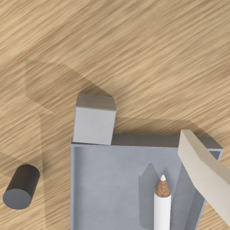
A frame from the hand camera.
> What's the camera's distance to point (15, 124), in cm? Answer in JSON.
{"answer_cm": 21.2}
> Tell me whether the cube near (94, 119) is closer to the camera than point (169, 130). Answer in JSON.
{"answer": true}
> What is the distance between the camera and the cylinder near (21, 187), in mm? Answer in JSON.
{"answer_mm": 202}
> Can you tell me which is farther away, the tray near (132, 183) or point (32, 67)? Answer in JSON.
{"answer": "tray near (132, 183)"}
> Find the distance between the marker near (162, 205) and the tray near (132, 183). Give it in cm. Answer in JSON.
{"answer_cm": 3.9}
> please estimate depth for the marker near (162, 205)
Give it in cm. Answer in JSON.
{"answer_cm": 24.2}
